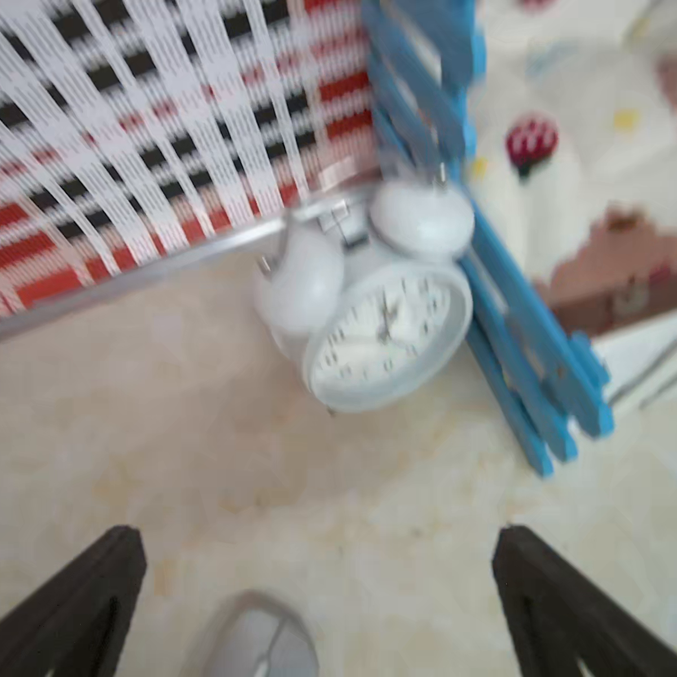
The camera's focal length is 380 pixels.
To bring the jaws onto the silver mouse seen at x=260, y=635 vertically in the wrist view, the gripper should travel 15.1cm down.
The lateral correction needed for the silver mouse seen at x=260, y=635 is to the left.
The axial distance from the jaws to the silver mouse seen at x=260, y=635 is 5.7cm.
